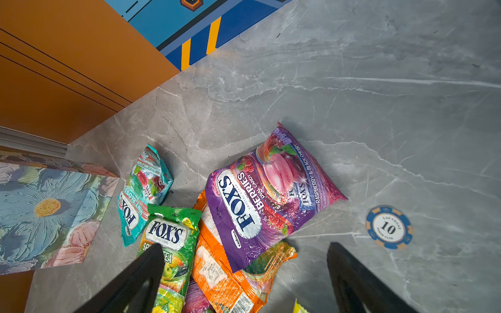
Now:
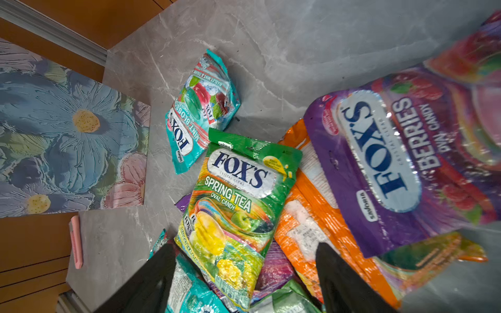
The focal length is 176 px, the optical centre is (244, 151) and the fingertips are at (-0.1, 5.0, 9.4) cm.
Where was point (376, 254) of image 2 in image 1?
[242, 269]
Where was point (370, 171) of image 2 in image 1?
[234, 216]
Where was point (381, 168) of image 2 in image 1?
[240, 213]
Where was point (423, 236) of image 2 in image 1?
[263, 250]
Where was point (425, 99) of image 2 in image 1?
[248, 172]
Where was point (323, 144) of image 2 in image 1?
[213, 203]
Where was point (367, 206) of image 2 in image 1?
[236, 238]
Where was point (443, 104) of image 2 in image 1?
[255, 174]
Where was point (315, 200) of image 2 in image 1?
[212, 243]
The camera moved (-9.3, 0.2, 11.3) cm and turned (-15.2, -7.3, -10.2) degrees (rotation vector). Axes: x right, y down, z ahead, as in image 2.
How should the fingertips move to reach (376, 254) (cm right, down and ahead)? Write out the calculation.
Match in image 1: (242, 269)
Lens distortion: small
Without the rotation = (242, 269) rotated by (15.2, 7.3, 10.2) degrees = (249, 211)
Disparity in x = 249 - 376 = -127 px
Pixels from centre = 249 - 244 = 5 px
Depth = (focal length * move right - pixels from centre * move ahead) / disparity = (176 * (-9.3) - 5 * 11.3) / (-127) = (-1636.8 - 56.5) / (-127) = -1693.3 / (-127) = 13.3 cm
Right of the camera ~ 10.0 cm
Down from the camera ~ 7.3 cm
Offset = (right, down, depth) - fingertips = (10.0, 7.3, 13.3) - (-0.1, 5.0, 9.4) = (10.1, 2.3, 3.9) cm
Between the fingers? no
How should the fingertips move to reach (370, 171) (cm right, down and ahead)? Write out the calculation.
Match in image 1: (234, 216)
Lens distortion: small
Without the rotation = (234, 216) rotated by (15.2, 7.3, 10.2) degrees = (250, 166)
Disparity in x = 250 - 370 = -120 px
Pixels from centre = 250 - 244 = 6 px
Depth = (focal length * move right - pixels from centre * move ahead) / disparity = (176 * (-9.3) - 6 * 11.3) / (-120) = (-1636.8 - 67.8) / (-120) = -1704.6 / (-120) = 14.2 cm
Right of the camera = (x - centre x) * depth / focal length = (370 - 244) * 14.2 / 176 = 10.2 cm
Down from the camera = (y - centre y) * depth / focal length = (171 - 151) * 14.2 / 176 = 1.6 cm
Offset = (right, down, depth) - fingertips = (10.2, 1.6, 14.2) - (-0.1, 5.0, 9.4) = (10.3, -3.4, 4.8) cm
Between the fingers? no
